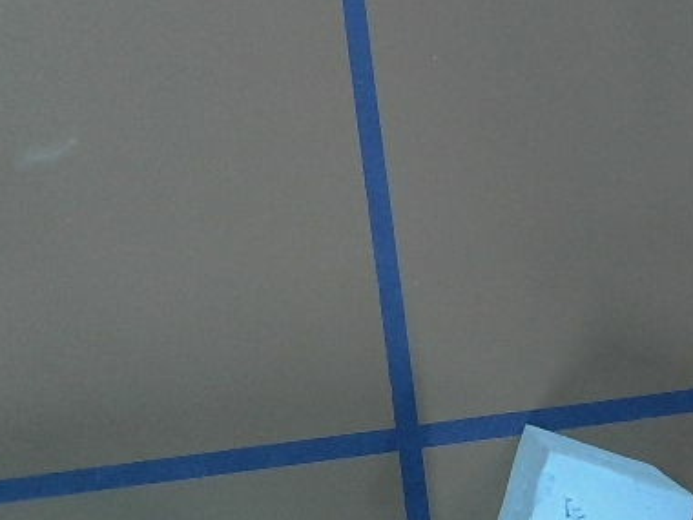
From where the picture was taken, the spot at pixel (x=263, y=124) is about 37.6 centimetres away.
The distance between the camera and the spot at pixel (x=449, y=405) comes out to 37.0 centimetres.
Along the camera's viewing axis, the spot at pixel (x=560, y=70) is 36.8 centimetres out.
